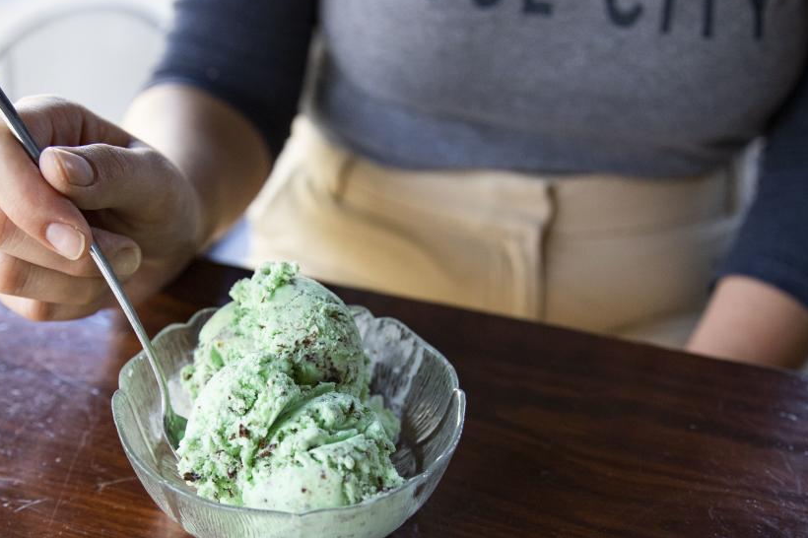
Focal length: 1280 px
**Which is the more faraway one, the metal spoon or the surface at (706, 57)?**
the surface at (706, 57)

**The scoop of ice cream near (283, 441) is how far from the camera?**
around 44.4 cm

**Would you say the surface at (715, 331) sits under 30 cm away from the camera?**
no

**What distance separates the surface at (594, 432) from the metal spoon near (105, 269)?**
around 21.0 cm

**How far does the khaki pant lie from the point of view of this shot?**
around 75.3 cm

**distance the scoop of ice cream near (283, 441) and the surface at (715, 331)**
around 32.7 cm

**distance camera the surface at (594, 432)**
around 52.7 cm

